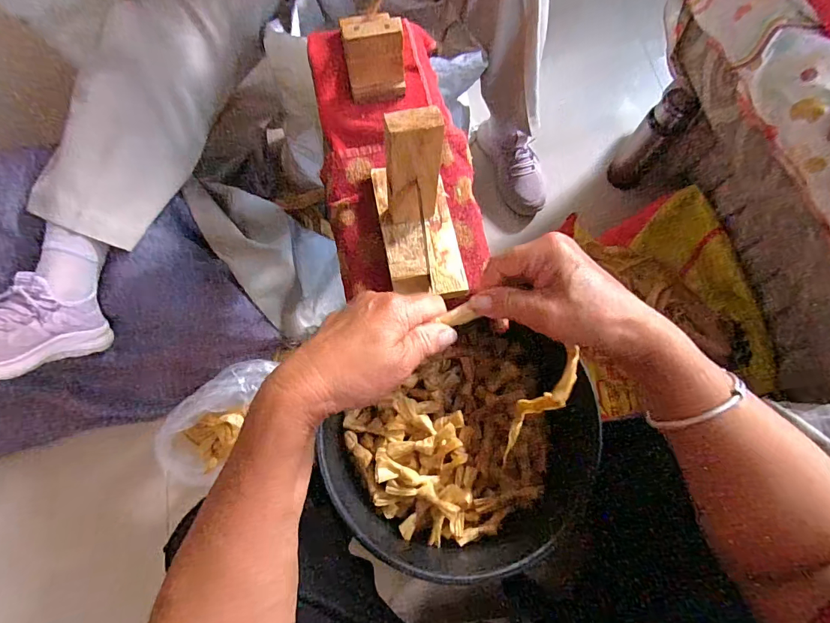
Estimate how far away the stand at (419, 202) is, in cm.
36.1
